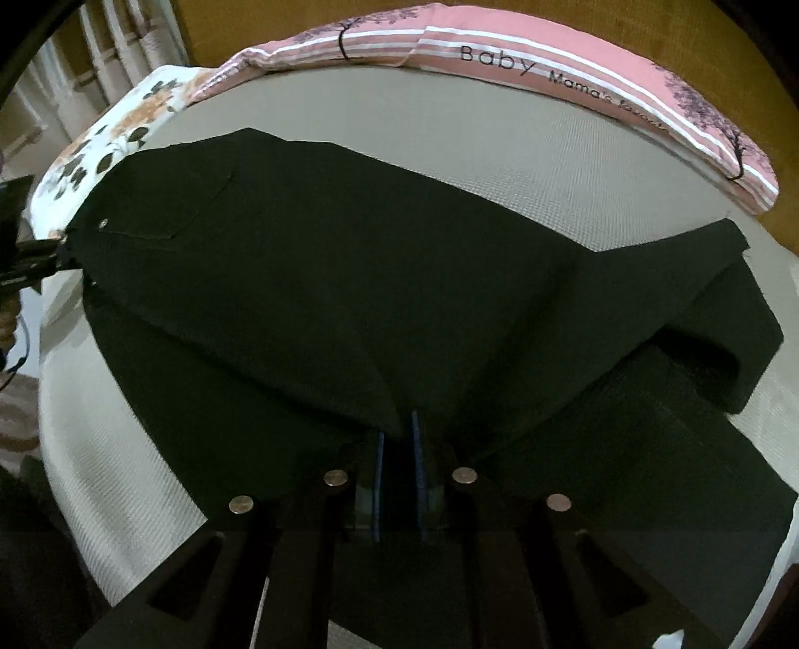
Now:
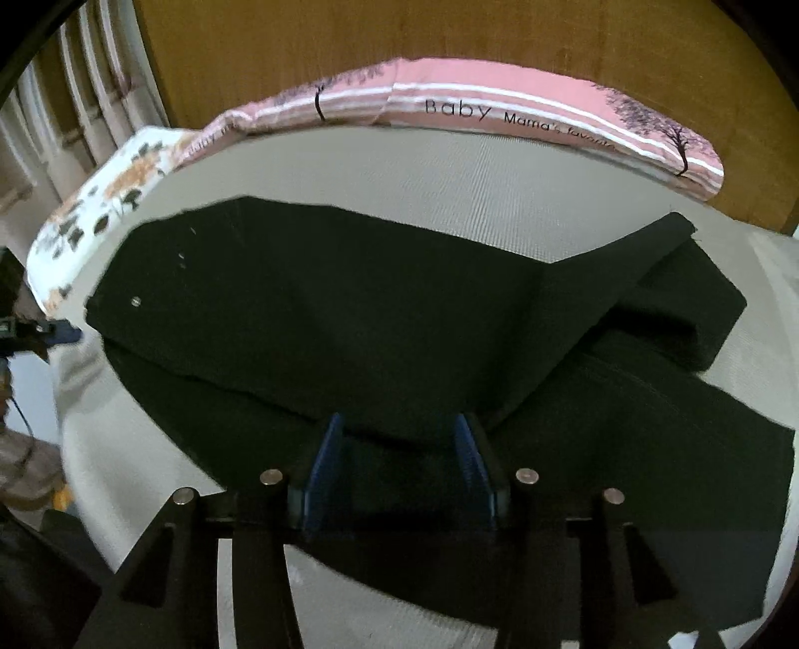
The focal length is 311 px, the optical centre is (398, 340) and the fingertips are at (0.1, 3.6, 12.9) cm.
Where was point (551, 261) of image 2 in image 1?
[596, 250]
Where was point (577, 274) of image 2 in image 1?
[627, 272]
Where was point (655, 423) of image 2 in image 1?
[672, 467]
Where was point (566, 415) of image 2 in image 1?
[578, 445]
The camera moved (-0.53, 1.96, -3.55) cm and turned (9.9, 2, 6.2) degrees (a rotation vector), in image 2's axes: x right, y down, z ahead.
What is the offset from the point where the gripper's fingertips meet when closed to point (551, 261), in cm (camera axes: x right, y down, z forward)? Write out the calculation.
Same point in image 1: (596, 250)
Lens distortion: too large to triangulate
Depth by eye ≈ 22.4 cm
Right of the camera ≈ 12.4 cm
Down from the camera ≈ -6.4 cm
From the fingertips = (right, down, depth) − fingertips = (12.4, -6.4, 22.4) − (0.1, 3.6, 12.9) = (12.3, -10.0, 9.5) cm
Between the fingers? no
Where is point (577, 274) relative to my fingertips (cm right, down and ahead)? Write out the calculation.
Same point in image 1: (627, 272)
Lens distortion: too large to triangulate
Depth by eye ≈ 17.9 cm
Right of the camera ≈ 12.0 cm
Down from the camera ≈ -4.4 cm
From the fingertips = (right, down, depth) − fingertips = (12.0, -4.4, 17.9) − (0.1, 3.6, 12.9) = (11.9, -8.0, 5.0) cm
Between the fingers? no
